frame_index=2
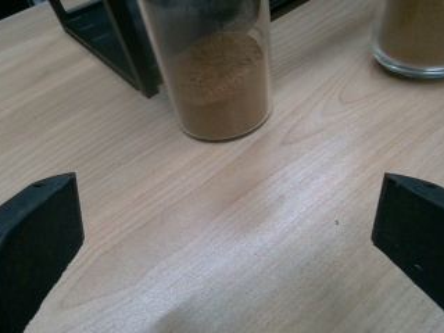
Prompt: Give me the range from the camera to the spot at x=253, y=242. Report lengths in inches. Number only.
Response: 4.8

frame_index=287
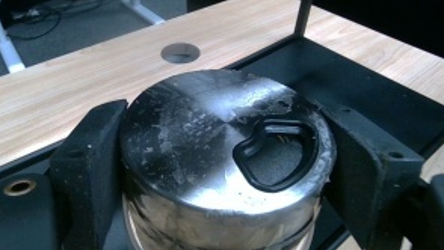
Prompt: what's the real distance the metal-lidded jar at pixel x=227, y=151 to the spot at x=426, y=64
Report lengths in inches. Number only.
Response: 17.4

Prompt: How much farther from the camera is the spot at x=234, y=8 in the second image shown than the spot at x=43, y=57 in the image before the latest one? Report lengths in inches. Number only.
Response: 9.9

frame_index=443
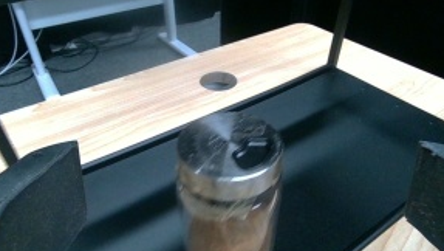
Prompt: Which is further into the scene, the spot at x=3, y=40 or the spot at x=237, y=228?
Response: spot at x=3, y=40

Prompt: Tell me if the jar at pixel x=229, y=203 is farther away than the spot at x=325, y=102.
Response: nope

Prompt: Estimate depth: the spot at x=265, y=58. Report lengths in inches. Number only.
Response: 20.2

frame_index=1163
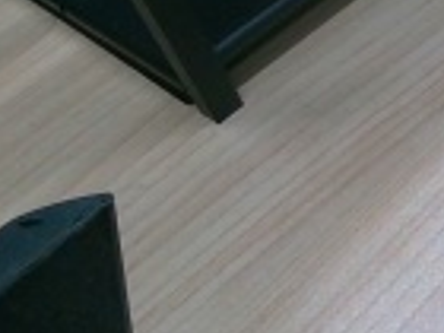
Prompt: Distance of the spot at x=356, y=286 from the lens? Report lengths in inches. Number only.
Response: 5.4

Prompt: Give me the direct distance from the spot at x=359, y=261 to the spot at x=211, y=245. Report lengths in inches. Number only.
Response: 1.5

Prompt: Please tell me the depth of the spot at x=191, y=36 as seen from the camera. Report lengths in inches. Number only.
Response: 6.8

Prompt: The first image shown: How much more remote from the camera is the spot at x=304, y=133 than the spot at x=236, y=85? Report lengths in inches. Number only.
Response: 0.8

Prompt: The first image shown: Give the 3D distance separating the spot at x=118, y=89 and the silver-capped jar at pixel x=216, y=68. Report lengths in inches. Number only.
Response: 4.3

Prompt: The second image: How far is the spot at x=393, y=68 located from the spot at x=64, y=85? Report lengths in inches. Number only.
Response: 15.3

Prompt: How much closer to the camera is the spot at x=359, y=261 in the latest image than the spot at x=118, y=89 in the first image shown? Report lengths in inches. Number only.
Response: 2.8

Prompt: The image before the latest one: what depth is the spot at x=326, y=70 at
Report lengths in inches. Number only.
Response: 18.1

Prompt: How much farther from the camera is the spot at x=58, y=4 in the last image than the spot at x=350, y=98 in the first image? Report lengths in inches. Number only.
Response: 3.2

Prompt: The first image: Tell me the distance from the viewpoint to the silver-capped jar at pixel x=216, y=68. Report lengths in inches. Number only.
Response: 5.1

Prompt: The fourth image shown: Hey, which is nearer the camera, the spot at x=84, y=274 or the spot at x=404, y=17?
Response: spot at x=84, y=274

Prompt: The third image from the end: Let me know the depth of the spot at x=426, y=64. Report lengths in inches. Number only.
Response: 16.8

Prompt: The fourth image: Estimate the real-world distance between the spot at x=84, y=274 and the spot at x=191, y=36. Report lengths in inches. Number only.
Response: 3.9

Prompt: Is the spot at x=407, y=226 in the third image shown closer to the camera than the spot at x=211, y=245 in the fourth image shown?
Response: nope

